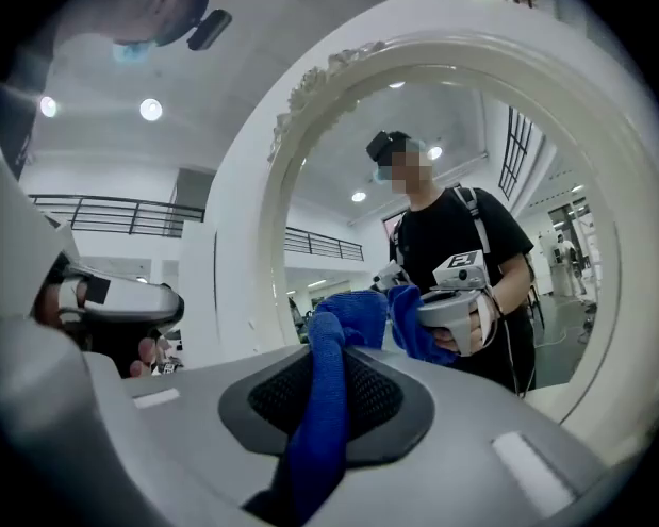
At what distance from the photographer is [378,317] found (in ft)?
0.380

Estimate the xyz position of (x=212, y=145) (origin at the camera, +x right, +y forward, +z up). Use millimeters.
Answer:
(-3112, 3121, 3138)

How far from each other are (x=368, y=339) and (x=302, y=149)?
36.5 cm

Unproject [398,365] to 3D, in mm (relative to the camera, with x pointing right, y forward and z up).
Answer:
(34, 68, -51)

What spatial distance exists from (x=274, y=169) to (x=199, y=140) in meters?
5.163

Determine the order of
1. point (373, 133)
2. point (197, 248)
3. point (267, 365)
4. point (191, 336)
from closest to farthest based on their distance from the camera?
point (267, 365) < point (191, 336) < point (197, 248) < point (373, 133)

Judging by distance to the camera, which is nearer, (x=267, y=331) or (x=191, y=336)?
(x=267, y=331)

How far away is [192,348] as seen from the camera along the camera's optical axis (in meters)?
0.761

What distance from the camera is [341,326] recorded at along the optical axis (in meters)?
0.106

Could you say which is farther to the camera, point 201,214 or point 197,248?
point 201,214

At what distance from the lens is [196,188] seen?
3.075 metres

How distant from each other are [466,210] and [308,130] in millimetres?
593

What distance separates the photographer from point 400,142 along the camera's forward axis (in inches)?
17.69

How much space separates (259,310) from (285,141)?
350 millimetres

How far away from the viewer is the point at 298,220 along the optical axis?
16.291 ft

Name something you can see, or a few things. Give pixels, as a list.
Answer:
- mirror (330, 190)

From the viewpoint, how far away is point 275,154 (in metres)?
0.291

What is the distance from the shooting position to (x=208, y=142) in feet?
9.988
